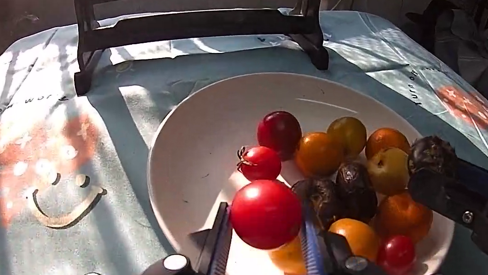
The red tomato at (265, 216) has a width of 29 millimeters.
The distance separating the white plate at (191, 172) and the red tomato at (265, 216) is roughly 131 millimeters.
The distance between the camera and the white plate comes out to 222 millimeters.
